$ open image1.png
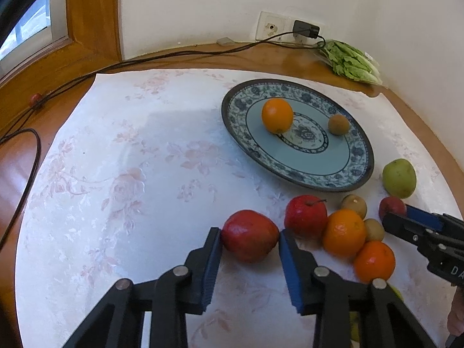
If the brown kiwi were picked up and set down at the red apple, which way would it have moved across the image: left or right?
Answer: Left
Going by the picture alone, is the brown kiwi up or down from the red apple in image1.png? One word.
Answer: Up
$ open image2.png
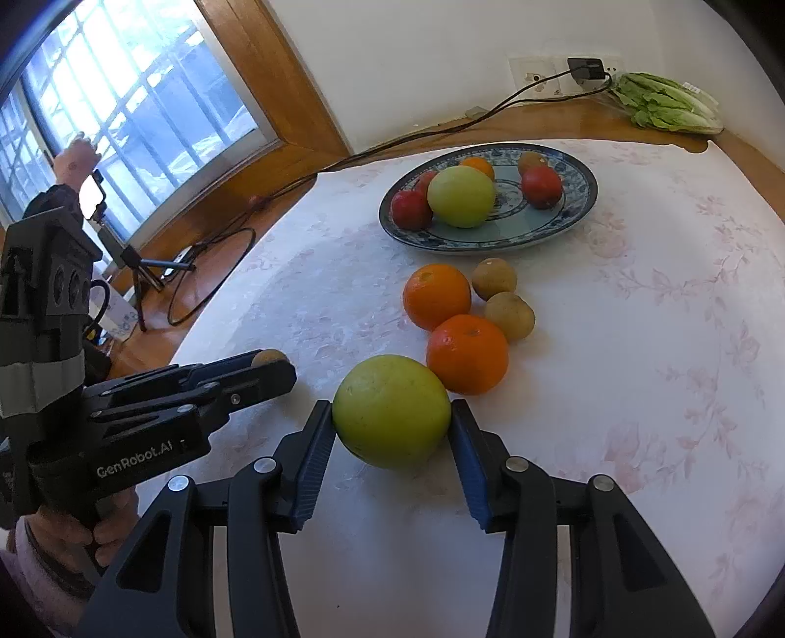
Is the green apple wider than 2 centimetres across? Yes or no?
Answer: Yes
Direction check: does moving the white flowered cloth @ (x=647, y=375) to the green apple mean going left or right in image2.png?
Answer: Left
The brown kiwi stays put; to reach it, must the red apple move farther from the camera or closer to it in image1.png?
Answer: Farther
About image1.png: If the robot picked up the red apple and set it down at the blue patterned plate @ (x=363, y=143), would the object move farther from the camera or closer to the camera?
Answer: Farther
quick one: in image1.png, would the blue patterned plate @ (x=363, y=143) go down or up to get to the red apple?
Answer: Down
